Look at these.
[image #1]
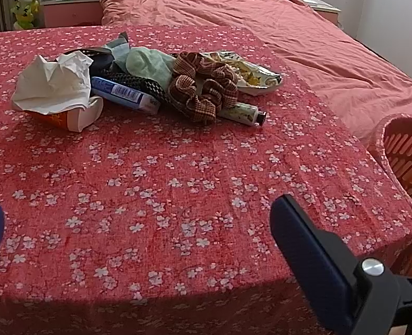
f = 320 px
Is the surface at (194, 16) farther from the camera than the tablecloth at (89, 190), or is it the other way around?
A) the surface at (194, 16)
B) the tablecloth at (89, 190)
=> A
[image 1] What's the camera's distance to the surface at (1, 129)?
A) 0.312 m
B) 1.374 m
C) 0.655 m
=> A
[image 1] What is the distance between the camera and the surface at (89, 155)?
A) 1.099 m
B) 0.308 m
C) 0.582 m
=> B
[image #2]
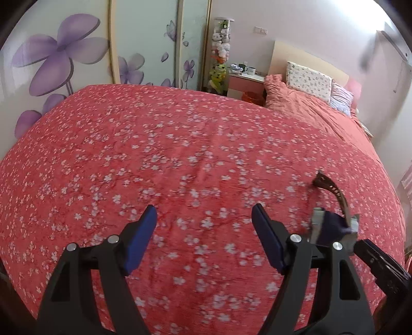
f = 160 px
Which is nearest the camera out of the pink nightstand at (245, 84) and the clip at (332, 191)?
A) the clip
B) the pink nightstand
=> A
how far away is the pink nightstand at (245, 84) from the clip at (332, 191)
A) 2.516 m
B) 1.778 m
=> B
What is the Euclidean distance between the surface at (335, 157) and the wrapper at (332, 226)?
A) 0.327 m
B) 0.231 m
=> B
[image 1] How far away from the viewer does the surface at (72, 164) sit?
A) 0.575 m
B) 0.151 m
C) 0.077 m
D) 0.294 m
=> D
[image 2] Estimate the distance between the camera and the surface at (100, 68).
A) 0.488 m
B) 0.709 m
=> A
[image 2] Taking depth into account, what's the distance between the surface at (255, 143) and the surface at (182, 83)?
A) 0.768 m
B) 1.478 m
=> B
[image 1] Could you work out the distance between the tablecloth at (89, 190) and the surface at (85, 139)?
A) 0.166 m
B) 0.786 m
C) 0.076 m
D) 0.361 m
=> C
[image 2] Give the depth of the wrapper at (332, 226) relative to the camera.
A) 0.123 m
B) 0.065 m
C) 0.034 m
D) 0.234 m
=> A
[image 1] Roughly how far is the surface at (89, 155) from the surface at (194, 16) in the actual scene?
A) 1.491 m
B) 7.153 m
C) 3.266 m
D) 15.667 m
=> A
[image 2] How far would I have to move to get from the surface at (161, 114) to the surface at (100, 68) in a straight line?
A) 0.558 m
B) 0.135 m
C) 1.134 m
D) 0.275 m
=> A
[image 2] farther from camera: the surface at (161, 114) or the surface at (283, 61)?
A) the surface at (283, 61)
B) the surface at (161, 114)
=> A
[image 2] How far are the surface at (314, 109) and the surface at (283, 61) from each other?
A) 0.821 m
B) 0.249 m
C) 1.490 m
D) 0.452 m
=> A
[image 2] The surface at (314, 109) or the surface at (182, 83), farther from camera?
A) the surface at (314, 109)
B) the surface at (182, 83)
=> B
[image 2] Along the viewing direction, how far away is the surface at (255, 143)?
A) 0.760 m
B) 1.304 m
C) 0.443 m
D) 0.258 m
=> D
